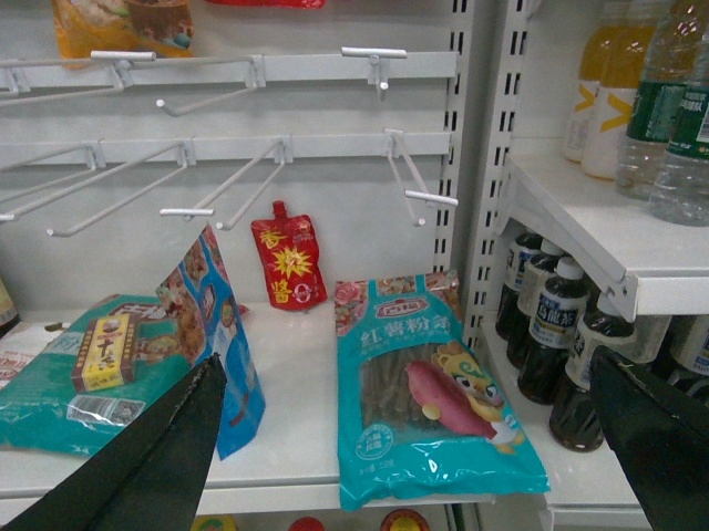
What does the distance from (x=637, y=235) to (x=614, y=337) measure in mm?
126

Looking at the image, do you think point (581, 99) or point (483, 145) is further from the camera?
point (483, 145)

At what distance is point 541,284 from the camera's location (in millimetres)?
575

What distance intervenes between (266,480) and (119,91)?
1.661ft

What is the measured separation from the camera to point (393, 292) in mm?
714

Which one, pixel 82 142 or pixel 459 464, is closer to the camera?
pixel 459 464

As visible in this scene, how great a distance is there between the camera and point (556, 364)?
570mm

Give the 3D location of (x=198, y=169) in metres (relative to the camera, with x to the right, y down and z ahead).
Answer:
(-0.232, -0.152, 0.626)

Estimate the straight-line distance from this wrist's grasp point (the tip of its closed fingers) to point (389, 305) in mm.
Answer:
562

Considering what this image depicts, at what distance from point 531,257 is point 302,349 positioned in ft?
1.153

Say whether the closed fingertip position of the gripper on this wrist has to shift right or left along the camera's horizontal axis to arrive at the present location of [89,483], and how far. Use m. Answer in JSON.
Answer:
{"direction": "left", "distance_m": 0.049}

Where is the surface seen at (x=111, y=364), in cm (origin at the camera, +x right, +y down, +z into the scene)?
(-27.9, 9.7, 49.0)

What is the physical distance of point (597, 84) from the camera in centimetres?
51.8

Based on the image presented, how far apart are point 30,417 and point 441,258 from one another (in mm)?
576

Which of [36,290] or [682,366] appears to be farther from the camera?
[36,290]

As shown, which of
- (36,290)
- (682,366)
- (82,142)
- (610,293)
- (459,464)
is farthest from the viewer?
(36,290)

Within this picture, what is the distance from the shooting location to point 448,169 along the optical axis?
658 millimetres

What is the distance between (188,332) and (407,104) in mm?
412

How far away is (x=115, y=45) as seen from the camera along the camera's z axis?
50.3 centimetres

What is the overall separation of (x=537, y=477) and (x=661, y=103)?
14.74 inches

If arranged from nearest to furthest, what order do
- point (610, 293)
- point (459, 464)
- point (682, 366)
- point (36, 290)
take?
point (610, 293) → point (459, 464) → point (682, 366) → point (36, 290)

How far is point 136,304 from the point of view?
63.9cm

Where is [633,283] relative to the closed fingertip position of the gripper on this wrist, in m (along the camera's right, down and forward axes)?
(0.195, -0.018, 0.234)

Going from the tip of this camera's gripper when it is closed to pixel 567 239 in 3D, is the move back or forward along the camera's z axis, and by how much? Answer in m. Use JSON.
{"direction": "forward", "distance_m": 0.336}

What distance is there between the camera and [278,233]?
0.675 meters

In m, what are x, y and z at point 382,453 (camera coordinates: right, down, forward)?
(0.019, 0.175, 0.442)

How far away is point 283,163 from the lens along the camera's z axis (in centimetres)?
59.2
